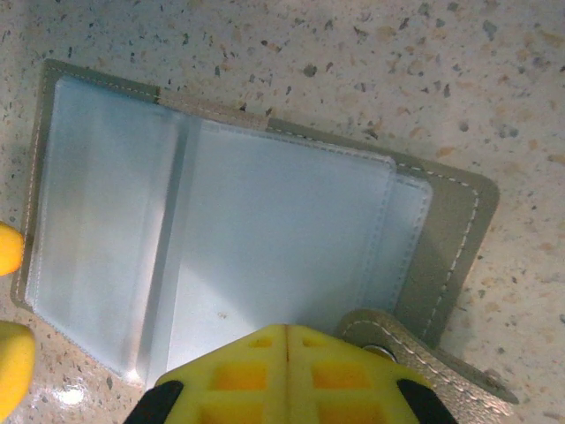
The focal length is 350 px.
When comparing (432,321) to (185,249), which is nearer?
(432,321)

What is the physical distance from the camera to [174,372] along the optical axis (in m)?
0.07

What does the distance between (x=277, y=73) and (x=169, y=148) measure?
1.53 inches

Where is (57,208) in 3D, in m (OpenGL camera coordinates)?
(-0.087, 0.003, -0.131)

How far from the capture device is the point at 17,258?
0.13 m

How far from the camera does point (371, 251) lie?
82mm

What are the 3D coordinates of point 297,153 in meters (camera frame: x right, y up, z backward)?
(0.003, 0.016, -0.090)

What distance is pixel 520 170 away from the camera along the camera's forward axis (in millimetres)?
74

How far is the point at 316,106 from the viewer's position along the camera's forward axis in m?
0.09

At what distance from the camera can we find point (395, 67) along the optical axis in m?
0.08

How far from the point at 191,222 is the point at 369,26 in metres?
0.07

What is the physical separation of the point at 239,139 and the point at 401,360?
0.223 ft

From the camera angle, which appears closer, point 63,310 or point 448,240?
point 448,240

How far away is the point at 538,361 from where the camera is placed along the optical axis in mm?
75

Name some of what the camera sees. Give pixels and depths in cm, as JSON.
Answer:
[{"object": "card holder", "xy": [264, 256], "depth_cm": 9.4}]

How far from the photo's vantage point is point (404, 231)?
8.0 cm

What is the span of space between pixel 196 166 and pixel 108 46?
0.07 metres

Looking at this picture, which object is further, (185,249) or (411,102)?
(185,249)
